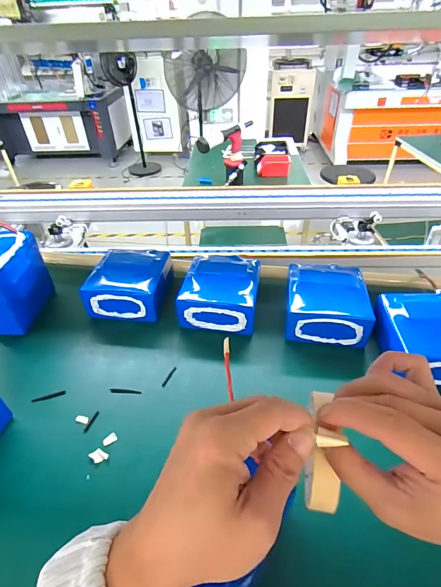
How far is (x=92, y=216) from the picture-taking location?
1538 mm

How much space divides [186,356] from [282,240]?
178.7cm

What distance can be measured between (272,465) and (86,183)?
5.149 feet

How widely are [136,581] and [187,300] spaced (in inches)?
17.71

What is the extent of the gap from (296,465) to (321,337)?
422 millimetres

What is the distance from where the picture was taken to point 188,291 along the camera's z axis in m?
0.630

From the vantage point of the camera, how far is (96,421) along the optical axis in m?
0.521

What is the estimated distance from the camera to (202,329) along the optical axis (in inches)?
25.59

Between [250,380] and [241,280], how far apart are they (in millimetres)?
189

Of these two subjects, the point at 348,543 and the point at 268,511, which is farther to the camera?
the point at 348,543

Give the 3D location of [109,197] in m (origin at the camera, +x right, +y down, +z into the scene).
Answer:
(-0.510, -0.445, 1.575)

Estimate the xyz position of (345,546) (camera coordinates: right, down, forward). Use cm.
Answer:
(14.0, 28.4, 38.2)

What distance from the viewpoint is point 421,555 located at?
34.3 centimetres

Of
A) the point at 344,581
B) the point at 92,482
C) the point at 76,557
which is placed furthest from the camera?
the point at 92,482

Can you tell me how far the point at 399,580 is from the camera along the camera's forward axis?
0.347 m

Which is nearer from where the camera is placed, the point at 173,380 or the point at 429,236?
the point at 173,380

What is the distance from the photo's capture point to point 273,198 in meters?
1.492

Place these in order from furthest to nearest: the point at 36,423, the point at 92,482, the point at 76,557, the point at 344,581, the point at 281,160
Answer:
the point at 281,160 → the point at 36,423 → the point at 92,482 → the point at 344,581 → the point at 76,557

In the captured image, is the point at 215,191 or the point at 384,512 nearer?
the point at 384,512

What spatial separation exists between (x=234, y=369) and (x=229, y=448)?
15.74 inches

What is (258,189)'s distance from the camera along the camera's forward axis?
1.452 m

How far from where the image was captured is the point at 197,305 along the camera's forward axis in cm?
60.2

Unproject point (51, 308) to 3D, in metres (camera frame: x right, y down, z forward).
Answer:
(-0.360, 0.032, 0.726)
